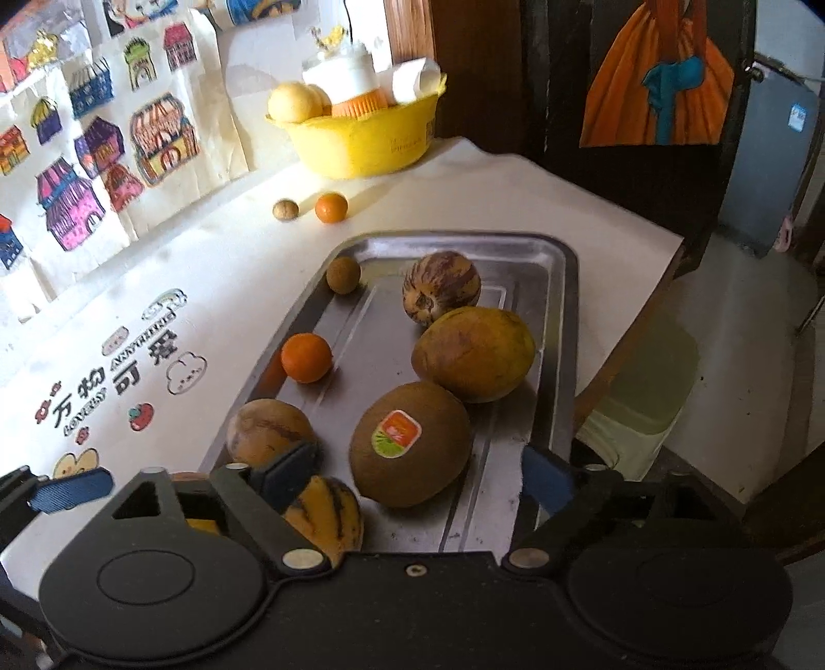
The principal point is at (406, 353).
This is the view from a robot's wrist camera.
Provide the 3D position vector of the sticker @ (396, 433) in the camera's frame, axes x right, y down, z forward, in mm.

(-9, 35, 170)

